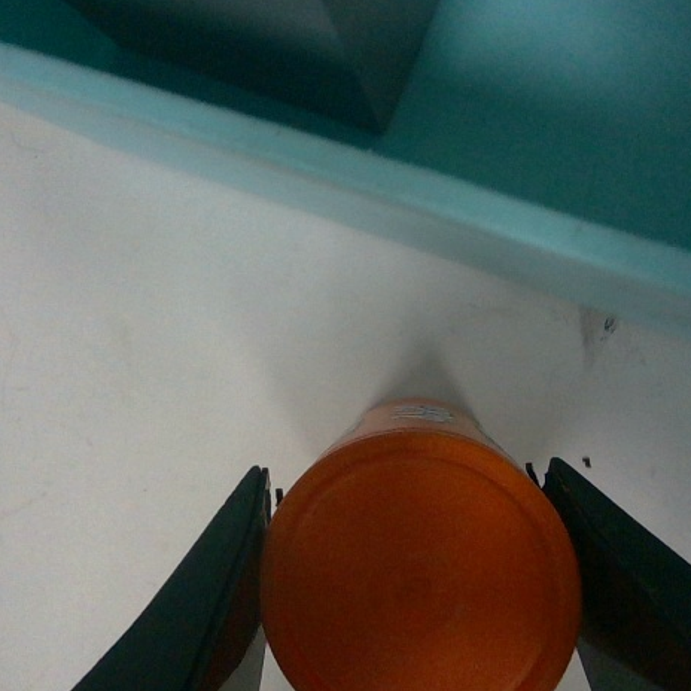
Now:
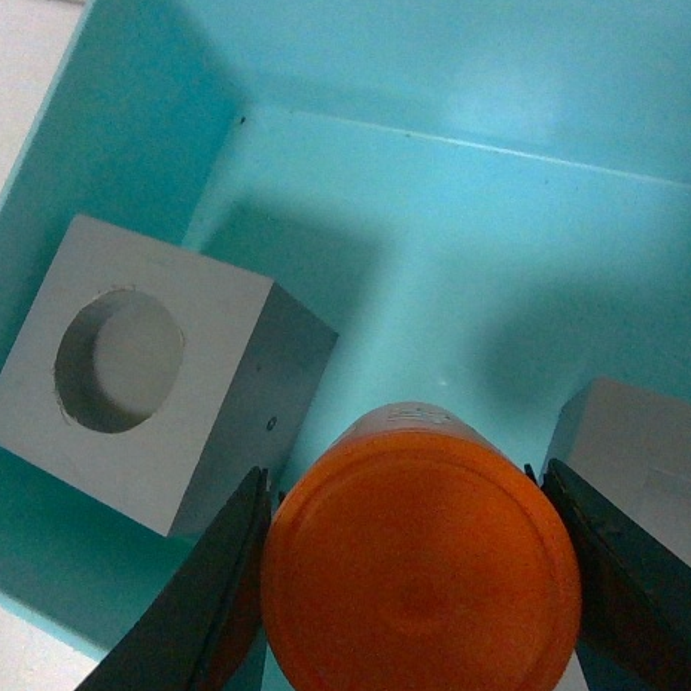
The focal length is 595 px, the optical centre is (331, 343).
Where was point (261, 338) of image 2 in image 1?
out of view
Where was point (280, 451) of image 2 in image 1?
[425, 0]
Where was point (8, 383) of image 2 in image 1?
out of view
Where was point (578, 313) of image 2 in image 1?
out of view
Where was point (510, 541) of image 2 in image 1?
moved
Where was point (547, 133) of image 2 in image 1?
out of view
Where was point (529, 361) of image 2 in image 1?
out of view
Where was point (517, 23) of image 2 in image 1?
out of view
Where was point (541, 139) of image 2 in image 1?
out of view
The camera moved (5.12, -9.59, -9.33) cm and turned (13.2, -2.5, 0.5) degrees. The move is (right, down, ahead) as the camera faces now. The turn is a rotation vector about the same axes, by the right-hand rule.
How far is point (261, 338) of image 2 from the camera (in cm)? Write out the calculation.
Match in image 1: out of view, so can't triangulate
Estimated depth ≈ 20.2 cm
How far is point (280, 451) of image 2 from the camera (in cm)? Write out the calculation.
Match in image 1: (425, 0)
Lens distortion: small
Without the rotation = (425, 0) rotated by (-13.2, 2.5, -0.5) degrees = (439, 161)
Shift in y = 161 − 451 = -290 px
Pixels from centre = 161 − 343 = -182 px
Depth = (focal length × move down − pixels from centre × move ahead) / shift = (595 × (-9.59) − (-182) × (-9.33)) / (-290) = (-5706.05 − 1698.06) / (-290) = -7404.11 / (-290) = 25.5 cm
